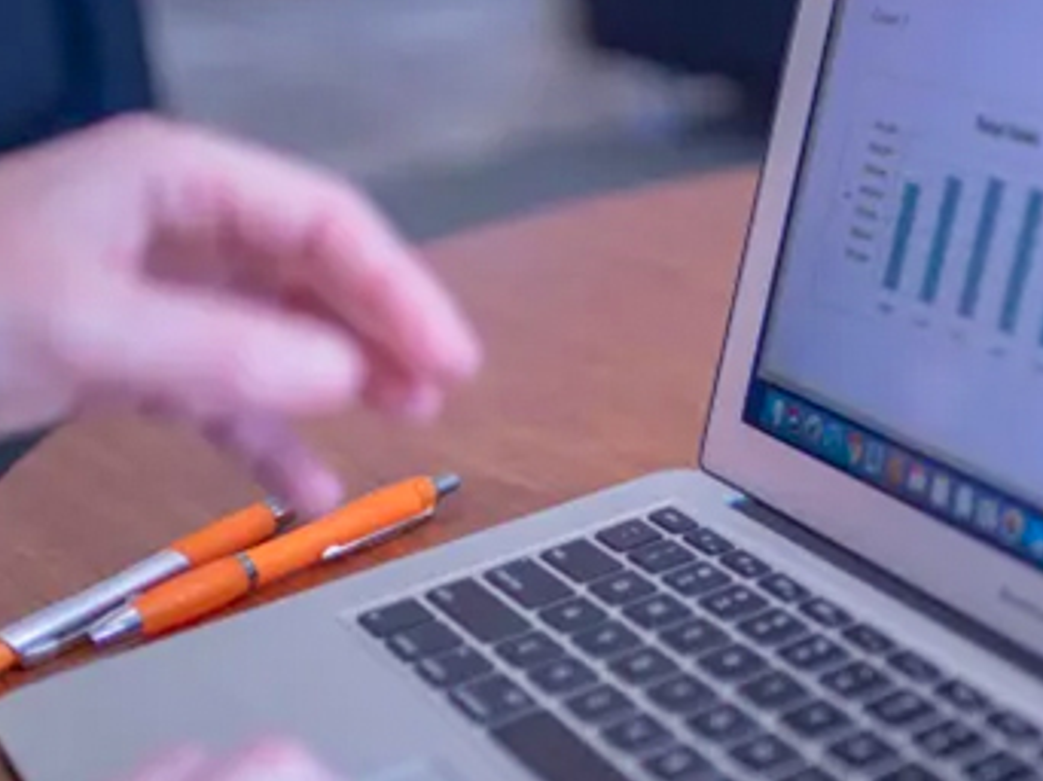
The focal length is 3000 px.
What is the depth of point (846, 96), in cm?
87.4
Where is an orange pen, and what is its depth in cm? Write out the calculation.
Position in the image: (275, 559)
Opposite edges: (93, 639), (462, 480)
Size in the image = sqrt((462 - 93)**2 + (639 - 480)**2) = 402 px
True size ~ 11.9 cm
Depth = focal length * true size / size in the image = 3000 * 11.9 / 402 = 88.8 cm
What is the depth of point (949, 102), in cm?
83.8
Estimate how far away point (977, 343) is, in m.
0.82
